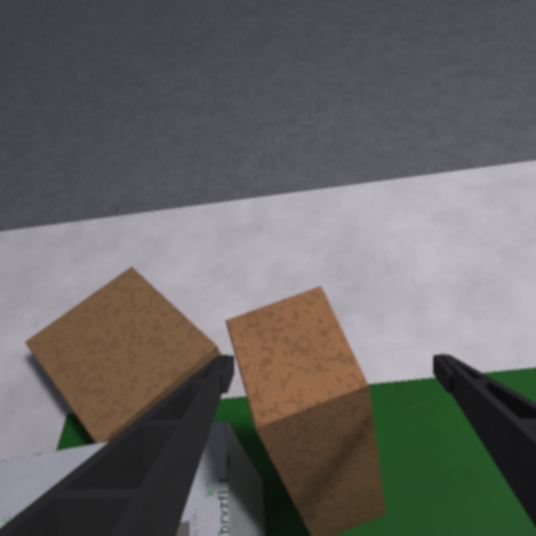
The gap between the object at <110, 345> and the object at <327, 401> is 3.2 in.
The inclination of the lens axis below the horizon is 46°.
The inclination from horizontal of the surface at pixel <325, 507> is 90°.
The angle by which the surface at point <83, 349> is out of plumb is 90°.
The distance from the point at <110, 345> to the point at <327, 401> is 9.0 in.
